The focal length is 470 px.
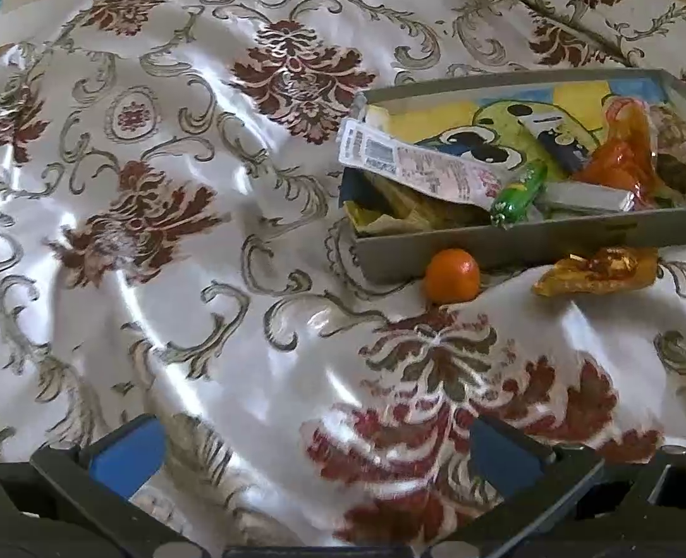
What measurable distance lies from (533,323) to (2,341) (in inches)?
11.80

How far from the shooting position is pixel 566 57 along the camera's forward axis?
51.3 centimetres

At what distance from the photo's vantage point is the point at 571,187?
11.56 inches

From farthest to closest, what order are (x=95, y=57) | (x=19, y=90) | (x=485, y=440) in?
(x=19, y=90) > (x=95, y=57) > (x=485, y=440)

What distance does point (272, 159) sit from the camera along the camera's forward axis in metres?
0.432

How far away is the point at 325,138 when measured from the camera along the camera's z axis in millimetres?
468

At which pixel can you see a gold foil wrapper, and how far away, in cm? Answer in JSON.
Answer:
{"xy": [597, 270], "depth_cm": 22.8}

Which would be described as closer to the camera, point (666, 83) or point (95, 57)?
point (666, 83)

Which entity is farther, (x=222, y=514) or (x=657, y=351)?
(x=657, y=351)

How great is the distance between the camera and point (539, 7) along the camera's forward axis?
58.7cm

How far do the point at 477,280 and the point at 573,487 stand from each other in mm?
197

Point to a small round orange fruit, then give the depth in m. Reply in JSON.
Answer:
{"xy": [451, 274], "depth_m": 0.260}

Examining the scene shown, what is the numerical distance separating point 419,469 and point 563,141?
0.297m

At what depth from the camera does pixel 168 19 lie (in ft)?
1.697

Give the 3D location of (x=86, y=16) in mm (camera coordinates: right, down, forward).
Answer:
(-389, -415, 571)

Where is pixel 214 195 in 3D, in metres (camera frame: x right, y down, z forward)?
(-0.098, -0.065, 0.352)

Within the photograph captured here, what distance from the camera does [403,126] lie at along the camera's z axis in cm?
44.9

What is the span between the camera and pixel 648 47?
454mm

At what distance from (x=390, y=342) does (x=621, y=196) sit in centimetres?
17.7
